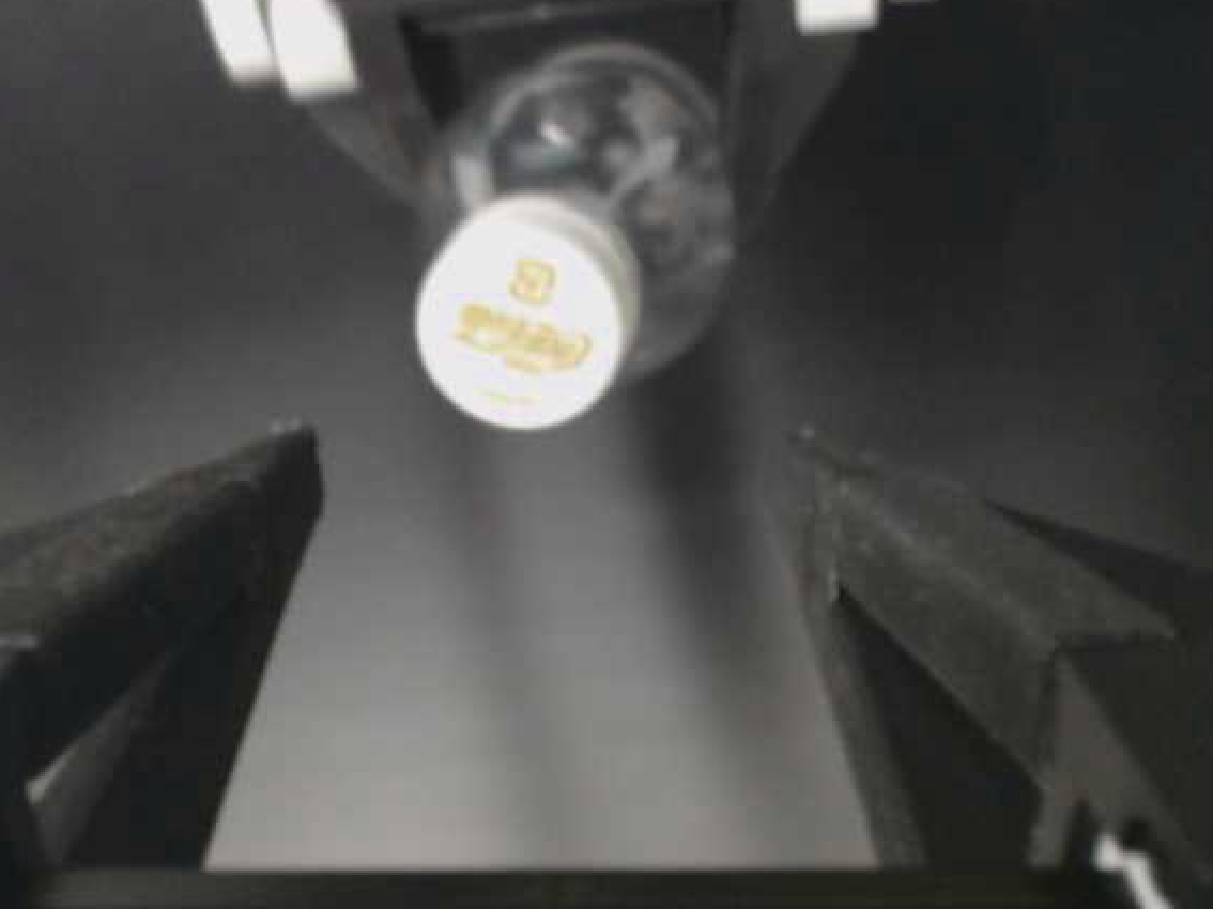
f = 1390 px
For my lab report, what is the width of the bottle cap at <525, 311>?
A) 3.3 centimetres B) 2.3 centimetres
A)
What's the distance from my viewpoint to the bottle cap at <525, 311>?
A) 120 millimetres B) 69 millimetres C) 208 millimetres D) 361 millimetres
C)
